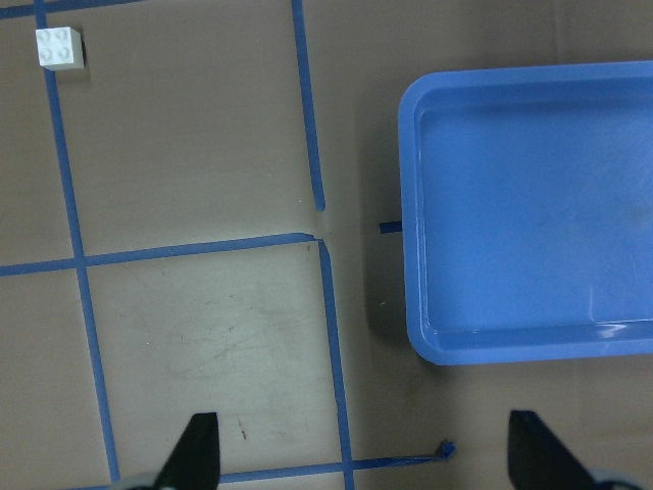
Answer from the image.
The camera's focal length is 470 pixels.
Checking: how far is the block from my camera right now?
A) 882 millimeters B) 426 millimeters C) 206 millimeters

B) 426 millimeters

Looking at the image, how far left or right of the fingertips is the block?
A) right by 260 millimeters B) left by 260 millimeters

B) left by 260 millimeters

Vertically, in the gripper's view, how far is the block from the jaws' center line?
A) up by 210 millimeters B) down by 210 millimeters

A) up by 210 millimeters

